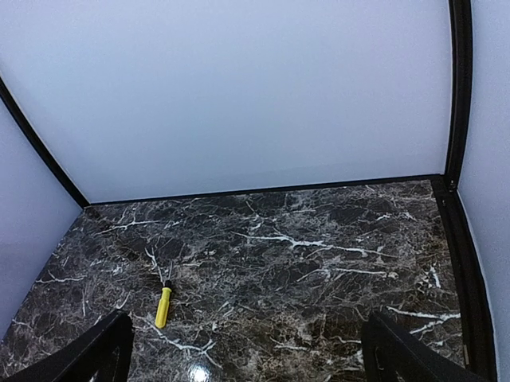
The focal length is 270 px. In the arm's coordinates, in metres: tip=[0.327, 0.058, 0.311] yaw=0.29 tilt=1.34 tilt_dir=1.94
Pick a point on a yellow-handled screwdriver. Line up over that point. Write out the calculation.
Yellow-handled screwdriver: at (163, 305)
Going straight down, the gripper lands: below the picture
Error right in the picture ≈ -0.265 m
Error up in the picture ≈ 0.181 m
Picture right, in the arm's axes = (cos(yaw), sin(yaw)) = (cos(0.29), sin(0.29)) = (0.958, 0.286)
Picture up, in the arm's axes = (-sin(yaw), cos(yaw)) = (-0.286, 0.958)
Move = error right × picture right + error up × picture up = -0.265 × (0.958, 0.286) + 0.181 × (-0.286, 0.958) = (-0.306, 0.098) m
New position = tip + move = (0.327, 0.058) + (-0.306, 0.098) = (0.021, 0.156) m
Distance to move = √((-0.306)² + 0.098²) = 0.321 m
Already lined up (within 0.02 m)? 0.321 ≥ 0.02, so no
